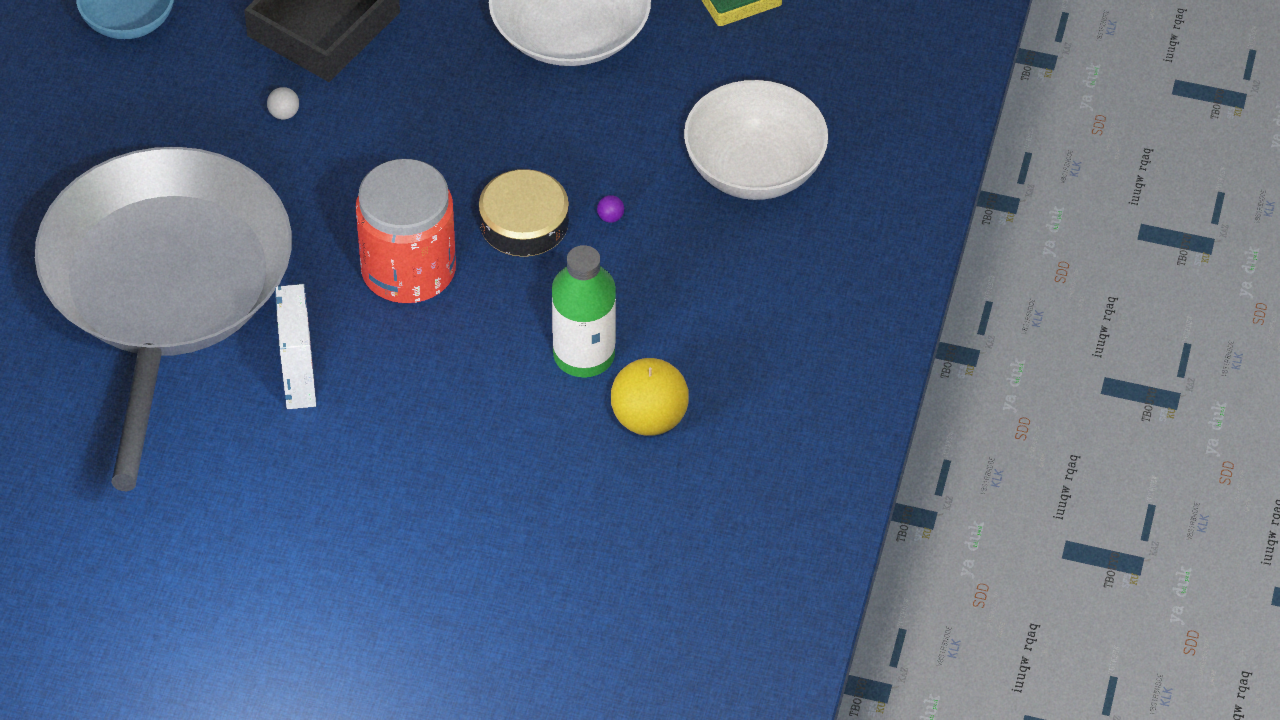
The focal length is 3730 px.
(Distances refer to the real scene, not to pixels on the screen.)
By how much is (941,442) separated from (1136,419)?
23.5 centimetres

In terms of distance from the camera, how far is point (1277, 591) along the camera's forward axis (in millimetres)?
4271

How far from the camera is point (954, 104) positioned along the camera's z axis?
3.662m

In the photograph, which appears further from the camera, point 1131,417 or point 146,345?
point 1131,417

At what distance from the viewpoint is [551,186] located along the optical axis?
355.0 centimetres

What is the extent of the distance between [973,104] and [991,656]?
0.809 meters

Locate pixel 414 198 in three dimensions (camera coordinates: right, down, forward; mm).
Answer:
(-208, -149, 3436)

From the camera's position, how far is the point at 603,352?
343.9 centimetres

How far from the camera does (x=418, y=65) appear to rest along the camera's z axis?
368.7cm

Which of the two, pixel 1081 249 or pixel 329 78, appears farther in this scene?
pixel 1081 249

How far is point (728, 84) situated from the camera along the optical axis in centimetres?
360.9

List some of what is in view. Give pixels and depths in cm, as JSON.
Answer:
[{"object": "bottle", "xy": [583, 315], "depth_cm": 338.3}, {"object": "pan", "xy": [161, 262], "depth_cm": 353.1}]

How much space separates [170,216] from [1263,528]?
143.5 centimetres

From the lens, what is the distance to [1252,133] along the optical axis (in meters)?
4.681

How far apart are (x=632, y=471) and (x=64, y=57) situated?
750 mm

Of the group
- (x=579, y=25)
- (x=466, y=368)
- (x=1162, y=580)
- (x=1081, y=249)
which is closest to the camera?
(x=466, y=368)

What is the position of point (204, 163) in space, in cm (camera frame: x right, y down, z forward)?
(-41.6, -18.8, 356.3)

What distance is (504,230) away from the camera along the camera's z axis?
3519mm
